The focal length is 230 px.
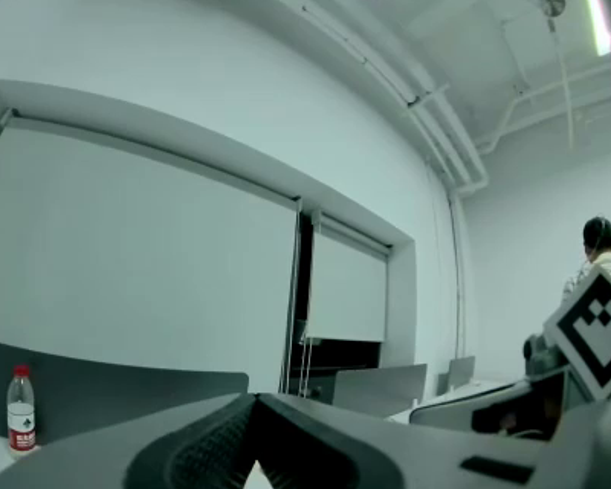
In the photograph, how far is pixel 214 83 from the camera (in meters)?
0.809

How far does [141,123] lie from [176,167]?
204 mm

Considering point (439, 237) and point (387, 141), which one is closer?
point (387, 141)

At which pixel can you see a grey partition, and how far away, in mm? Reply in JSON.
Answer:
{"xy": [127, 398], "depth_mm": 356}

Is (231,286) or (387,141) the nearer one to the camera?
(231,286)

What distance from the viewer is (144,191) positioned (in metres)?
0.668

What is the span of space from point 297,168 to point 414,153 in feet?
5.392

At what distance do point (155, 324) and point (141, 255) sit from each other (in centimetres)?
22.9

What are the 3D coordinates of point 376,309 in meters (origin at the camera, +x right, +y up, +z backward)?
(0.460, -0.400, -1.442)

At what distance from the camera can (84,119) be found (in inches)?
21.78

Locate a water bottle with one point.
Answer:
(22, 411)

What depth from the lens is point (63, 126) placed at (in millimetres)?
514

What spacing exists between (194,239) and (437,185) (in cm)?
247.7

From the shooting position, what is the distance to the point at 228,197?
0.878 metres

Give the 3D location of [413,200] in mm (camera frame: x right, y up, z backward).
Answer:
(807, 334, -1735)

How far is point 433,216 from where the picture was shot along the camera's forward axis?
6.544 ft

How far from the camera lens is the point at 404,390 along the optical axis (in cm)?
102.9

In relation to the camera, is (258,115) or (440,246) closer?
(258,115)

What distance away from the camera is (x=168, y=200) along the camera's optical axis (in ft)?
2.355
